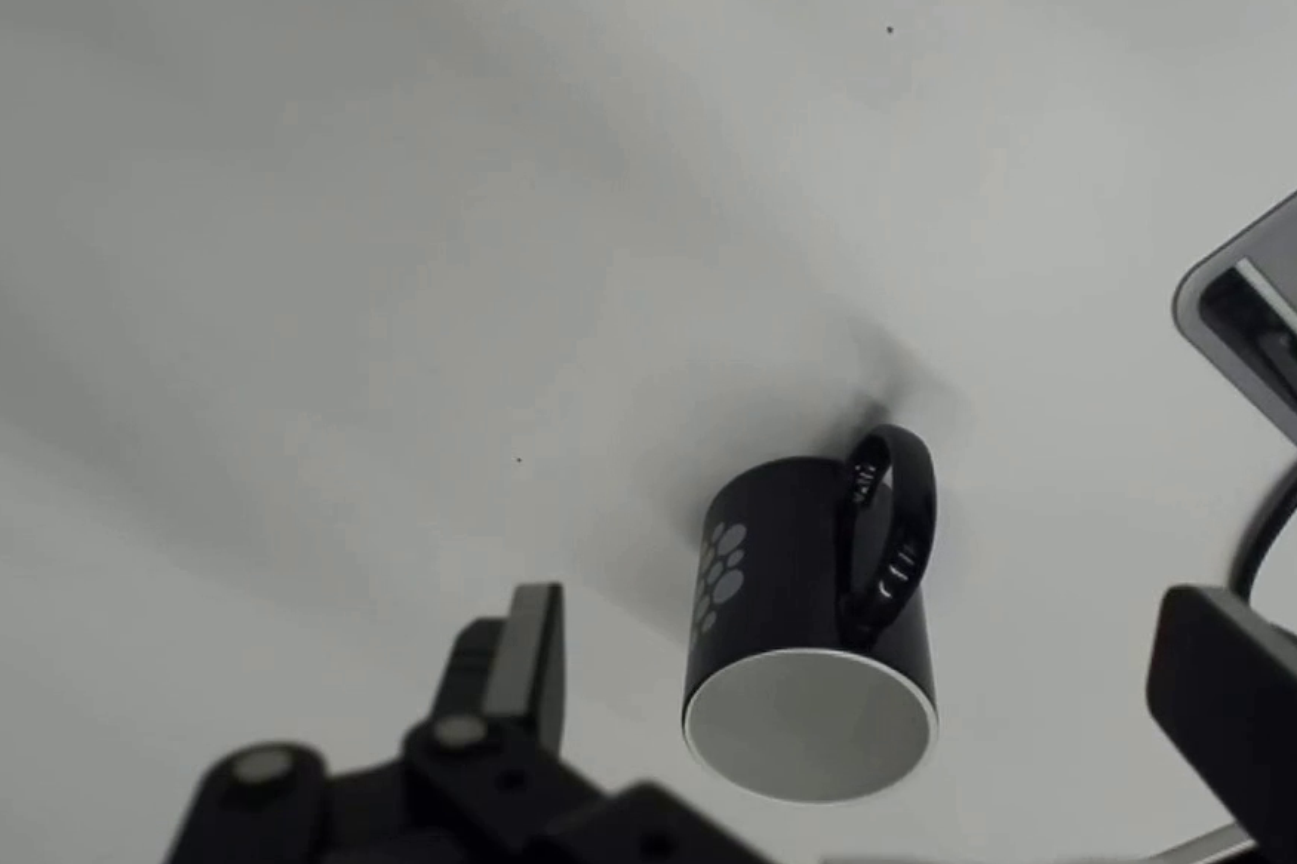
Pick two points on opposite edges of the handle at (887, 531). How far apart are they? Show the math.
True size ≈ 6.8 cm
Edges: (887, 424), (887, 626)
Size in pixels = 626 - 424 = 202 px
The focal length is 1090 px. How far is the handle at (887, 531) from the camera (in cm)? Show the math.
Depth = focal length · true size / size in pixels = 1090 · 6.8 / 202 = 36.7 cm
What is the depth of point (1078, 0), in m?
0.306
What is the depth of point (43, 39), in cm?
34.3
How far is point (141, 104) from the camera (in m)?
0.353
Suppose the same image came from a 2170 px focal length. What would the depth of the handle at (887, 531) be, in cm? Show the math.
Depth = focal length · true size / size in pixels = 2170 · 6.8 / 202 = 73.0 cm
